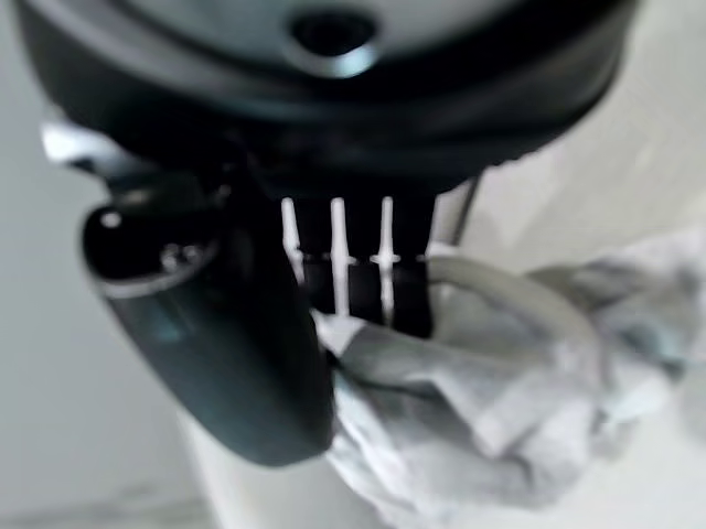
- what's the real distance point column 519, row 434 to point column 303, row 292
- About 0.080 m
- Distance between point column 322, row 325 and point column 592, row 438 please
- About 0.089 m
- I need to know if point column 419, row 428 is closer than 0.2 m to the camera.
- Yep
- Say whether point column 519, row 434 sits closer to the lens than point column 303, row 292 does.
- Nope
